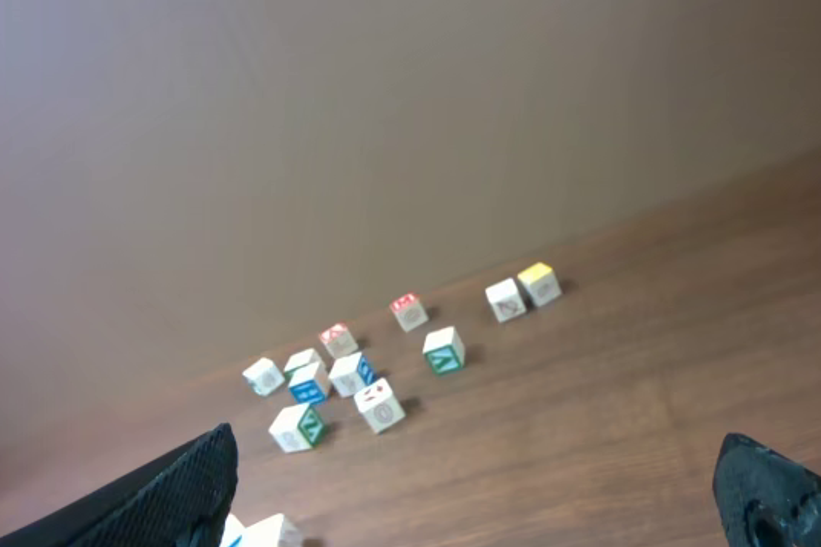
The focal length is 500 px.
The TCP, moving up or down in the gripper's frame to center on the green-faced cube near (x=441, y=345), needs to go 18cm down.
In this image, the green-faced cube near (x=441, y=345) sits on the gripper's left.
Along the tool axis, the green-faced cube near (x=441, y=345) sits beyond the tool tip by 32cm.
